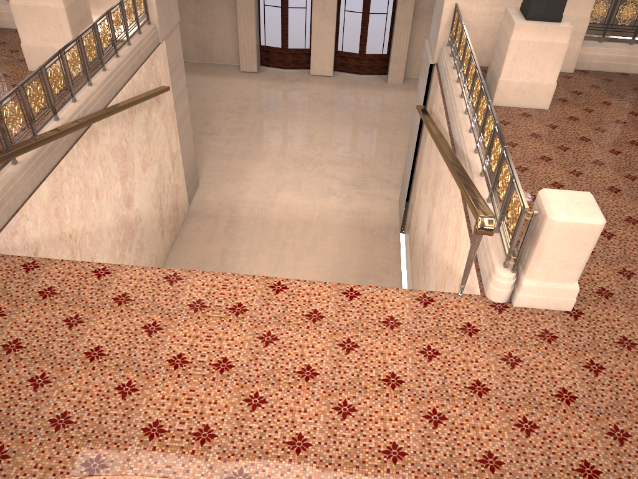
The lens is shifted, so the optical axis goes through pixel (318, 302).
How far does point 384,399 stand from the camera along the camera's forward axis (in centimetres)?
352

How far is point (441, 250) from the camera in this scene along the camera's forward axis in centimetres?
612

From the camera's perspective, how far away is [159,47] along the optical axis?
7.94 m

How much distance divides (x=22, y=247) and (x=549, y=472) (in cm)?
462

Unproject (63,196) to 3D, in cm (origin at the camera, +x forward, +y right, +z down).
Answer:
(559, -260, -108)

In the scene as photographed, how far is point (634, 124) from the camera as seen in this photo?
665 centimetres

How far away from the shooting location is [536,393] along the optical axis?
361 centimetres

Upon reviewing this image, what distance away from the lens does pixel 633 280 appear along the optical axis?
4.49m

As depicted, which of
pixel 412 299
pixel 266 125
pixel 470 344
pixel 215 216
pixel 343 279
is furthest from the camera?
pixel 266 125

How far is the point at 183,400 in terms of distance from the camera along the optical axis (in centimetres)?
345

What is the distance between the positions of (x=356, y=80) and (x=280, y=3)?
106 inches

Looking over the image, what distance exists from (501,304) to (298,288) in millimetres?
1568

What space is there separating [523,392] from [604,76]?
20.4 feet

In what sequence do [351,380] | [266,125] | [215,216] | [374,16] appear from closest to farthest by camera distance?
[351,380] < [215,216] < [266,125] < [374,16]

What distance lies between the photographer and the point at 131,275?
4.29 m

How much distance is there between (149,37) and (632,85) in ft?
22.0

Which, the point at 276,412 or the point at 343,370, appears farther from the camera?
the point at 343,370

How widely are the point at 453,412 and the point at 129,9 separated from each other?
663 cm

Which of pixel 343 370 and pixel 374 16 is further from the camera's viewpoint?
pixel 374 16

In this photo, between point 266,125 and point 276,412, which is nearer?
point 276,412

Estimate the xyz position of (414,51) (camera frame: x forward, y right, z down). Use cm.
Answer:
(1473, 255, -673)

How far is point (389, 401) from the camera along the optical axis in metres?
3.51

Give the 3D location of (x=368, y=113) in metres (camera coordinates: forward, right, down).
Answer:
(13.43, 1.21, -4.63)
